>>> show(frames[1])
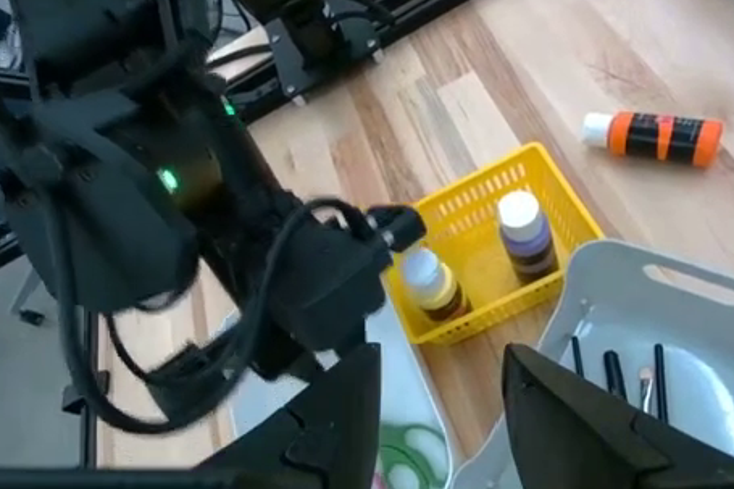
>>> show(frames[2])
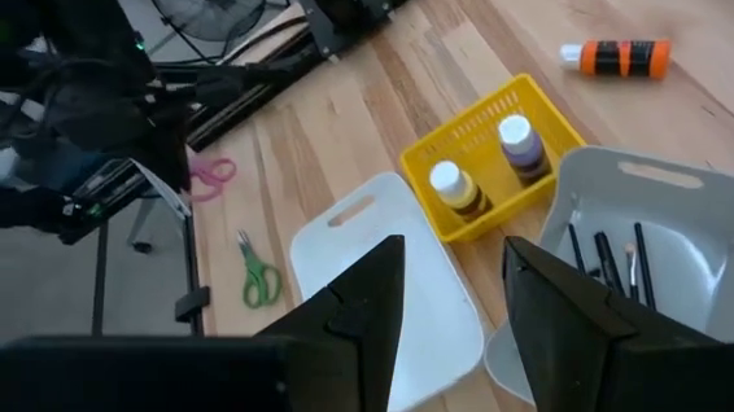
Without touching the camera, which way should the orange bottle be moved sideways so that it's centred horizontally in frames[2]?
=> left
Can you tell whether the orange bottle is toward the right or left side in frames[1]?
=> right
